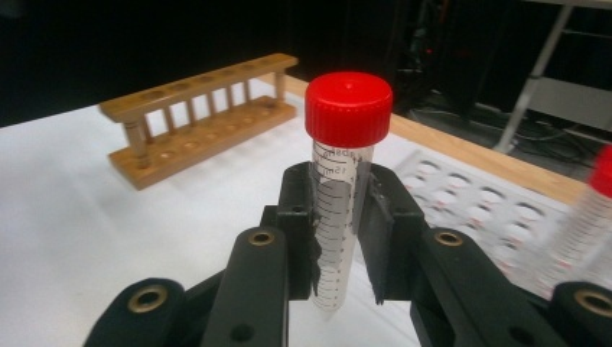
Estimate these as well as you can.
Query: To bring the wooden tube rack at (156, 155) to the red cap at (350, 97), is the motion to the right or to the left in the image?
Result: right
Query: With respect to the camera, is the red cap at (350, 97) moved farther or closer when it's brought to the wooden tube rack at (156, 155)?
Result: farther
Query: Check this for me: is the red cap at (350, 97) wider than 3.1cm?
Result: Nope.
